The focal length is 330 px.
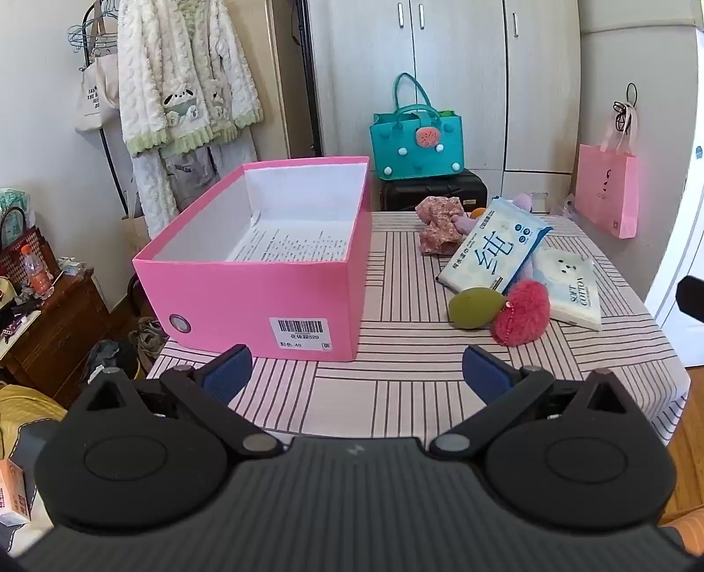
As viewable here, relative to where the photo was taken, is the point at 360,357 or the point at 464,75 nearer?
the point at 360,357

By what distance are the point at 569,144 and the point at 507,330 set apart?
1230 millimetres

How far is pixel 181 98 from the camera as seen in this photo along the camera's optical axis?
2.563 ft

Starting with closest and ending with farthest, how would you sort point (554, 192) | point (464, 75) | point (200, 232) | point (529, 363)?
point (529, 363), point (200, 232), point (464, 75), point (554, 192)

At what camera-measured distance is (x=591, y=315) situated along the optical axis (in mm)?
283

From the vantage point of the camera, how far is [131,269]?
1339mm

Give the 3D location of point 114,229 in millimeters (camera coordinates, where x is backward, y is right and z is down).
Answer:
(-1212, -1108, -193)

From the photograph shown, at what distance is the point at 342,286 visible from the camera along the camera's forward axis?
23.8 centimetres

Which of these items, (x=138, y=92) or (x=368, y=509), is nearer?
(x=368, y=509)

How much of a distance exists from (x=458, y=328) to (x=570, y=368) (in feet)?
0.41

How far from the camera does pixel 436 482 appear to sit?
0.05 meters

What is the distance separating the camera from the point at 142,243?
121.0cm

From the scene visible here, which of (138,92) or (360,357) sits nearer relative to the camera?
(360,357)

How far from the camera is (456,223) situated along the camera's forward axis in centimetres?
40.0

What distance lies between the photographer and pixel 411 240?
1.540ft

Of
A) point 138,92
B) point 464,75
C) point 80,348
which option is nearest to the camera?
point 138,92

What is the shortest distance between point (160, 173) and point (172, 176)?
57.5 cm

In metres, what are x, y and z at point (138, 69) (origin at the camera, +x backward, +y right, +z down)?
(-0.622, -0.589, -0.550)

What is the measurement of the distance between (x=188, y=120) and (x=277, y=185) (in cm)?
60.4

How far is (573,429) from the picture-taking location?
5.4 centimetres

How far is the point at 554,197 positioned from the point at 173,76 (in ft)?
4.95

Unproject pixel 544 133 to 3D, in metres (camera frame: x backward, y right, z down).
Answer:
(-1.059, 0.756, -0.546)

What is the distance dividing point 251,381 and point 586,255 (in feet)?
1.58
